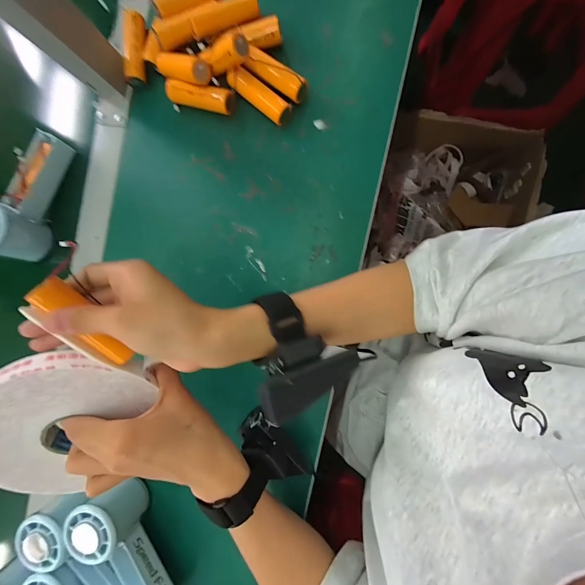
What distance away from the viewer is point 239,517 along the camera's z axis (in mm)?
224

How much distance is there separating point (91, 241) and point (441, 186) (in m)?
0.750

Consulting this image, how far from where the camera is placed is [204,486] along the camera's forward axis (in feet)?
0.744

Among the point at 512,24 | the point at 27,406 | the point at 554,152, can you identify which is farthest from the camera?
the point at 554,152

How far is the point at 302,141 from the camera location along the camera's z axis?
0.987 feet

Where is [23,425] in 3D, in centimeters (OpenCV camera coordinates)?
(-19.3, 9.5, 20.3)

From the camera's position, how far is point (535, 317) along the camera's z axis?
15.7cm

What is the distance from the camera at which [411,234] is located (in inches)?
28.08

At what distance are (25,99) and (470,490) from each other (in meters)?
0.848

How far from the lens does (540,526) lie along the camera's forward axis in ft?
0.453

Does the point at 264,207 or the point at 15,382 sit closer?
the point at 15,382

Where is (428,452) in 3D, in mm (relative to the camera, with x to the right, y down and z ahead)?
(97, 114, 203)

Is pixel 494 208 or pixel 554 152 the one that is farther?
pixel 554 152

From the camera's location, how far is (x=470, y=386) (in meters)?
0.181

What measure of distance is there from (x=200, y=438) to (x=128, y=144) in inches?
13.04

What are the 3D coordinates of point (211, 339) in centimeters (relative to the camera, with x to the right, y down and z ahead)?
(-5.4, 3.1, 18.6)

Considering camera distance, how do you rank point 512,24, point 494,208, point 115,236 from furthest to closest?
1. point 494,208
2. point 512,24
3. point 115,236

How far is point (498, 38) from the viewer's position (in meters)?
0.576

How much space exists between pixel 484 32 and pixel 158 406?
85.6cm

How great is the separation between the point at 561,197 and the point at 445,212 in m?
0.821

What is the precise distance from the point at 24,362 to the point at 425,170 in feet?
2.804

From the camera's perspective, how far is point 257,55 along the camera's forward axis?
0.941ft

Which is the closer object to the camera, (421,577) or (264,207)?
(421,577)
